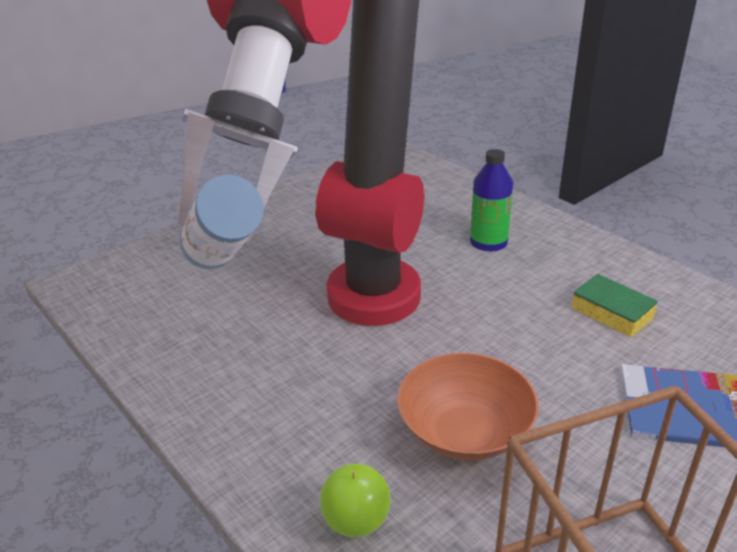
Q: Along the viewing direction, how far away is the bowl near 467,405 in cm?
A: Estimated at 91 cm.
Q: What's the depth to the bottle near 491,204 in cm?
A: It's roughly 115 cm from the lens.
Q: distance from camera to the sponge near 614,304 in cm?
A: Somewhere near 102 cm.
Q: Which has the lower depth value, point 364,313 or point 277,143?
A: Pretty sure it's point 277,143.
